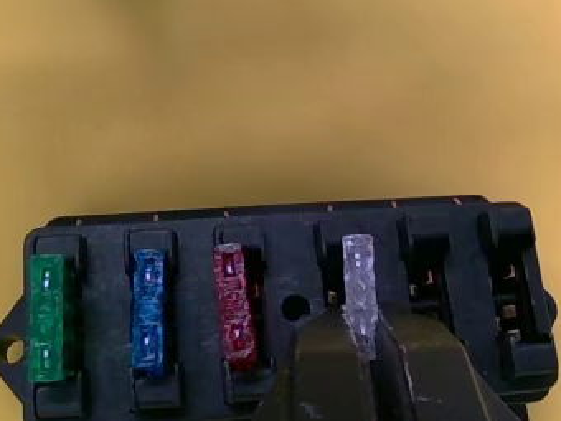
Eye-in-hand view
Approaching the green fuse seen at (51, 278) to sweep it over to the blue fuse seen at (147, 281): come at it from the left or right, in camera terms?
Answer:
left
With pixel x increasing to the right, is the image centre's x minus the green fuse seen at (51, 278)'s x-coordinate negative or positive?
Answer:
positive
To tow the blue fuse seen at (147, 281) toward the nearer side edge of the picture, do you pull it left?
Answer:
yes
